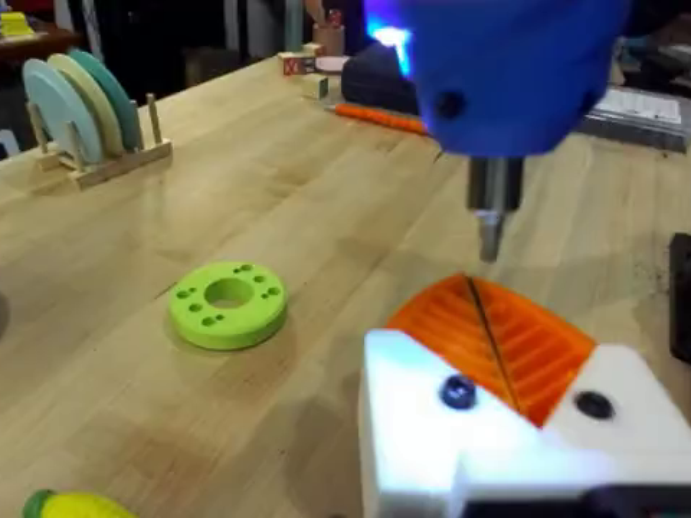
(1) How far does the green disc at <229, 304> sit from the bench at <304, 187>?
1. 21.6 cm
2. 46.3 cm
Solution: 1.
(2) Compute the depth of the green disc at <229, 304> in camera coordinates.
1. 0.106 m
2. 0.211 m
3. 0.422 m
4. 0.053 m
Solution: 3.
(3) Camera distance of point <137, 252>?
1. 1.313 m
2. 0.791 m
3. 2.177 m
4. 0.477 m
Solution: 4.
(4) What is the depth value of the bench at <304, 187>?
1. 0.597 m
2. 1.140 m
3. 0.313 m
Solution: 1.
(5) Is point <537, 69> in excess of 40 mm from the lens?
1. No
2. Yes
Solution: 2.
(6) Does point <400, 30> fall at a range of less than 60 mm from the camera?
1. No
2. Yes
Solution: 1.
